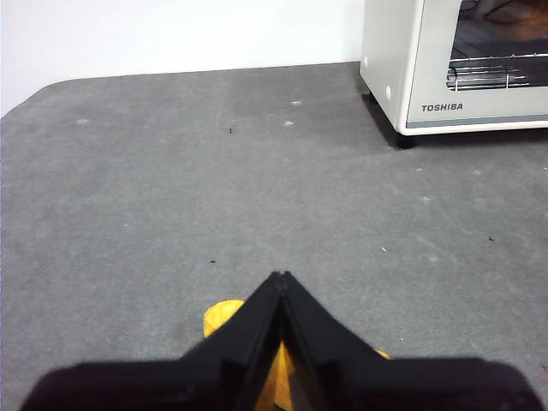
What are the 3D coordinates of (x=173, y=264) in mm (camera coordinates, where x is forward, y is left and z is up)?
(302, 83, -45)

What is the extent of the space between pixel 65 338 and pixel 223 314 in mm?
116

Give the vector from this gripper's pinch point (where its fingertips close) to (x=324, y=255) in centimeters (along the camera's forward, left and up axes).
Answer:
(17.8, -3.4, -0.9)

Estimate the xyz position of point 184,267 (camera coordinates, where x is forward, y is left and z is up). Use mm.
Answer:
(299, 74, -47)

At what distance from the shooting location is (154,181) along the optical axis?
1.339 ft

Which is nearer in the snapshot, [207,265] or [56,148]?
[207,265]

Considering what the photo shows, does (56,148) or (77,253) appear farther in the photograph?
(56,148)

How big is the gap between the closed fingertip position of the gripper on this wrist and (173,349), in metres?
0.15

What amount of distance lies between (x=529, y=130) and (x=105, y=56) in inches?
26.50

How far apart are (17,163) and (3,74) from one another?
0.36 m

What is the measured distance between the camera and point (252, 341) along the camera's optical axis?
0.280 ft

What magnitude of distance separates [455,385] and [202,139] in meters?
0.46

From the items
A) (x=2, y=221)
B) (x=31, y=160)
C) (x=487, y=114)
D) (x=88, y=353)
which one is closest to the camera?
(x=88, y=353)

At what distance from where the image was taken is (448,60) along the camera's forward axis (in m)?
0.36

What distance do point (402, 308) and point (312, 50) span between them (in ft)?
1.91

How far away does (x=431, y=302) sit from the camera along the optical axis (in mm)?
259

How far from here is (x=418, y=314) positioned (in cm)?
25.2

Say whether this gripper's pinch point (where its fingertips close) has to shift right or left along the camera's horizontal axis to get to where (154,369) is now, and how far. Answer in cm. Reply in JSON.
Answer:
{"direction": "left", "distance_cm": 1.9}

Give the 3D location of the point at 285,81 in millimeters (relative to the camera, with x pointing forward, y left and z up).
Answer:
(649, -9, 208)

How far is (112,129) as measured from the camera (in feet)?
1.72

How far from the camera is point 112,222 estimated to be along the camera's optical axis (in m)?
0.35

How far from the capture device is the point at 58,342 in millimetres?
249

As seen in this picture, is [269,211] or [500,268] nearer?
[500,268]

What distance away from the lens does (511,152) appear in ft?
1.36

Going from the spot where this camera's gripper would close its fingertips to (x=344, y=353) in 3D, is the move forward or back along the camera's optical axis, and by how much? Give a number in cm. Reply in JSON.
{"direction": "back", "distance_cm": 4.4}

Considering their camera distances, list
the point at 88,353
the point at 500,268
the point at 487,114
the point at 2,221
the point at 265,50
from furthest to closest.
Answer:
the point at 265,50
the point at 487,114
the point at 2,221
the point at 500,268
the point at 88,353

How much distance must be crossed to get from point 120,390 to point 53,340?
242mm
